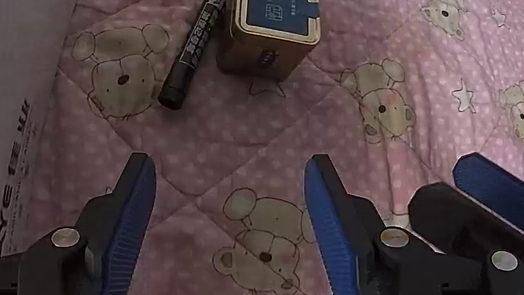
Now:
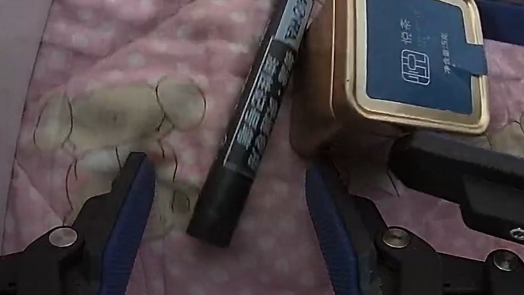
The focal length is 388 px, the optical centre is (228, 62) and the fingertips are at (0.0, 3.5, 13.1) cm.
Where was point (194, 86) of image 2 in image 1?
[163, 29]
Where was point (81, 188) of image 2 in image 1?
[100, 78]
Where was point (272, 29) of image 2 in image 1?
out of view
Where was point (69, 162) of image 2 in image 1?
[93, 65]
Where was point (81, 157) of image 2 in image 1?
[100, 63]
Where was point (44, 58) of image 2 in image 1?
[77, 12]
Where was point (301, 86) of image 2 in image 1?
[222, 28]
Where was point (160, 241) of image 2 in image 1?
[141, 114]
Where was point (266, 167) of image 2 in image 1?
[202, 70]
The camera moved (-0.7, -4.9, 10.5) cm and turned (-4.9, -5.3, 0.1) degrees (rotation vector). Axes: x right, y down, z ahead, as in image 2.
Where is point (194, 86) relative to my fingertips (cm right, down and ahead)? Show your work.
In image 1: (163, 29)
Lens distortion: small
Corrected for the turn = (163, 29) rotated by (4.9, 5.3, -0.1) degrees = (199, -4)
Parallax in y = -4 - 86 = -90 px
Pixels from centre = -4 - 62 = -66 px
Depth = (focal length × move down - pixels from centre × move ahead) / parallax = (388 × (-4.9) - (-66) × 10.5) / (-90) = (-1901.2 - (-693)) / (-90) = -1208.2 / (-90) = 13.4 cm
Right of the camera = (x - centre x) × depth / focal length = (194 - 228) × 13.4 / 388 = -1.2 cm
Down from the camera = (y - centre y) × depth / focal length = (86 - 62) × 13.4 / 388 = 0.8 cm
From the fingertips = (right, down, depth) - fingertips = (-1.2, 0.8, 13.4) - (0.0, 3.5, 13.1) = (-1.2, -2.7, 0.3) cm
Would closing now pinch that exact spot? no
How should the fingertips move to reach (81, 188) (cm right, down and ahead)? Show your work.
In image 1: (100, 78)
Lens distortion: significant, but it mostly cancels in the depth
Corrected for the turn = (100, 78) rotated by (4.9, 5.3, -0.1) degrees = (139, 45)
Parallax in y = 45 - 188 = -143 px
Pixels from centre = 45 - 62 = -17 px
Depth = (focal length × move down - pixels from centre × move ahead) / parallax = (388 × (-4.9) - (-17) × 10.5) / (-143) = (-1901.2 - (-178.5)) / (-143) = -1722.7 / (-143) = 12.0 cm
Right of the camera ≈ -5.0 cm
Down from the camera ≈ 4.3 cm
From the fingertips = (right, down, depth) - fingertips = (-5.0, 4.3, 12.0) - (0.0, 3.5, 13.1) = (-5.0, 0.8, -1.1) cm
Would closing now pinch that exact spot? maybe
